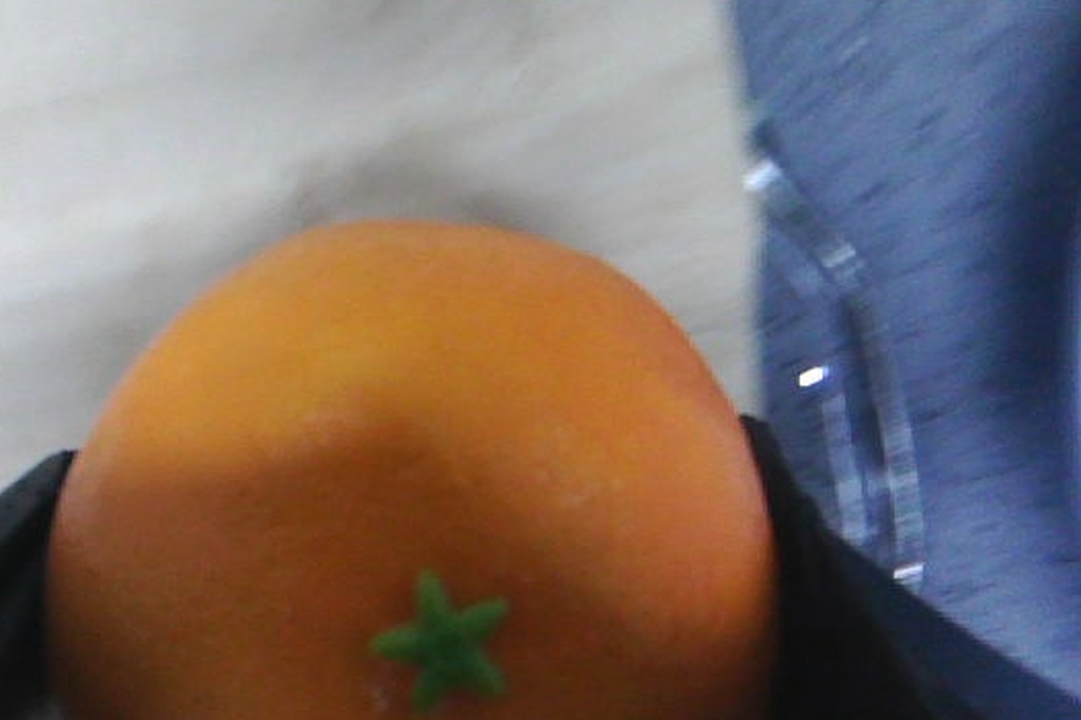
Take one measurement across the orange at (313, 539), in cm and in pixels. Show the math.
Actual size ≈ 6.7 cm
Endpoints: (54, 539), (770, 539)
Size in pixels = 770 - 54 = 716 px
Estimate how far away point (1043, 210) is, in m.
0.182
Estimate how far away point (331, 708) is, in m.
0.079
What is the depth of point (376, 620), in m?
0.080
